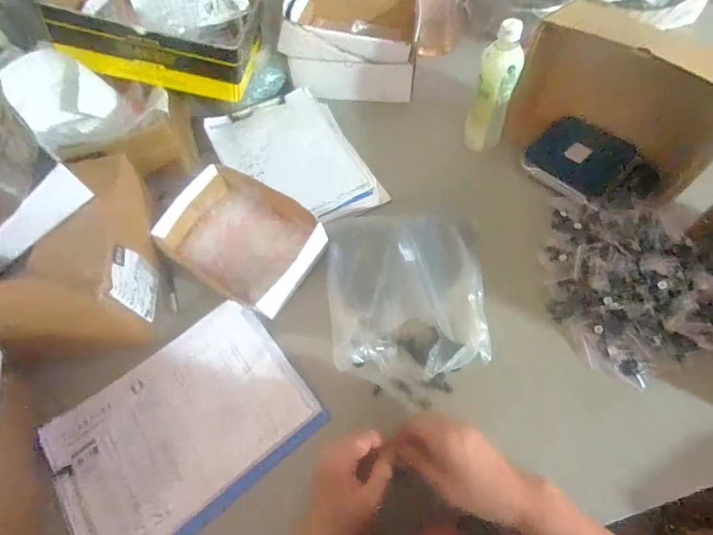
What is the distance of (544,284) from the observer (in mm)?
580

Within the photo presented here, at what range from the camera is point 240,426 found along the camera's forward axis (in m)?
0.506

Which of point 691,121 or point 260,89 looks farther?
point 260,89

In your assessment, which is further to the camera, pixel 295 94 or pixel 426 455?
pixel 295 94

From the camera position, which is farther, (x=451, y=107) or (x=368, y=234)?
(x=451, y=107)

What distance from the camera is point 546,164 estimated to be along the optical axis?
0.695 metres

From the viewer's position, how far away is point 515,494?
1.222 ft

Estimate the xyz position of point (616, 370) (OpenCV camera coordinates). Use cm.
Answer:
(33.5, 13.2, 51.1)

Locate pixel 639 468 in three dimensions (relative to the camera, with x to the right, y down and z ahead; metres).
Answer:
(0.331, 0.235, 0.462)

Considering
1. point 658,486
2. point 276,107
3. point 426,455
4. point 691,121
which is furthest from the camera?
point 276,107

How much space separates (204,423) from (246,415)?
0.053 meters

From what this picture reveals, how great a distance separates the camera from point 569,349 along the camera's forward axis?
53.5 centimetres

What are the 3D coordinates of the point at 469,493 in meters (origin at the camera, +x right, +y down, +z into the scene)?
(0.107, 0.215, 0.377)

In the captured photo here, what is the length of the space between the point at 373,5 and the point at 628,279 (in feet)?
2.359

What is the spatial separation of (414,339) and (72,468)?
0.460 m

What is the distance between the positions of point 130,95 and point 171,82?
0.237ft

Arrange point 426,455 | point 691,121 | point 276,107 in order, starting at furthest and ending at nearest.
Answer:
1. point 276,107
2. point 691,121
3. point 426,455

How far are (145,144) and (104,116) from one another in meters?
0.121

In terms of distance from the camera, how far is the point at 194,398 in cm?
52.3

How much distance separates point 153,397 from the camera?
0.526m

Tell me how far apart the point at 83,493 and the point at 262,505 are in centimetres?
21.7

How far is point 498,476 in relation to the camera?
0.380 m

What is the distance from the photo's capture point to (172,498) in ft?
1.549
